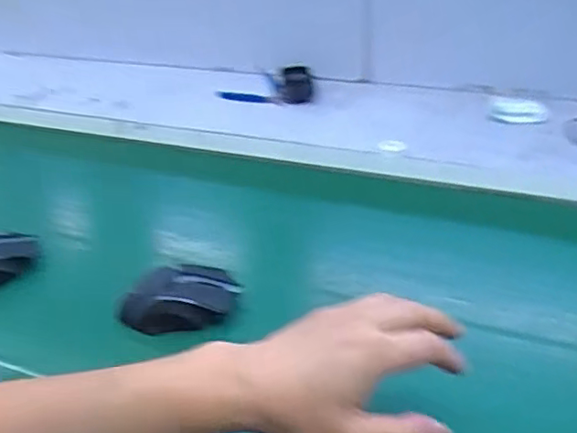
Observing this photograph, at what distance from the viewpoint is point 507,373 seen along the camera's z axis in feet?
2.449

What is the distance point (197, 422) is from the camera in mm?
347

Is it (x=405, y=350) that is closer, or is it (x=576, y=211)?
(x=405, y=350)

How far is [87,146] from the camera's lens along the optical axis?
2.957ft

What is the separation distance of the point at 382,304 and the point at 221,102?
712 mm

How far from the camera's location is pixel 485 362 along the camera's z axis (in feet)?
2.445

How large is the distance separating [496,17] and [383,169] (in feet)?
2.148

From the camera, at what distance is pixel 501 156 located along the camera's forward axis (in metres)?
0.750

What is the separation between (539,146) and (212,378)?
60.3 centimetres

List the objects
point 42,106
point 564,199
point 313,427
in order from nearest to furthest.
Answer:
point 313,427 → point 564,199 → point 42,106

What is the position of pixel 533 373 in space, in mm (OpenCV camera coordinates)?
(317, 204, 739)

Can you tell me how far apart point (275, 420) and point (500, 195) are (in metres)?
0.447

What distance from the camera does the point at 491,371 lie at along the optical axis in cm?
74.8

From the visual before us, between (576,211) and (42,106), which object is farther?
(42,106)

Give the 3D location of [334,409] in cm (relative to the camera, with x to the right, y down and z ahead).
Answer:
(2.8, 11.7, 34.8)

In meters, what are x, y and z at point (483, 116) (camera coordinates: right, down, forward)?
(0.283, -0.145, 0.828)

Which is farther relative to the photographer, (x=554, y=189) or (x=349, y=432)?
(x=554, y=189)

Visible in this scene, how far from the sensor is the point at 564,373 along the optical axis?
0.727m

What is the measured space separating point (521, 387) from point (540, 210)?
245 millimetres

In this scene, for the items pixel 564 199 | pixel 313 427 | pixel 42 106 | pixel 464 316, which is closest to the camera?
pixel 313 427

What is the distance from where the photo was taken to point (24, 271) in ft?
2.077

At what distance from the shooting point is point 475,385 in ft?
2.476

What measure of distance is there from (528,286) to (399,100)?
0.376 meters
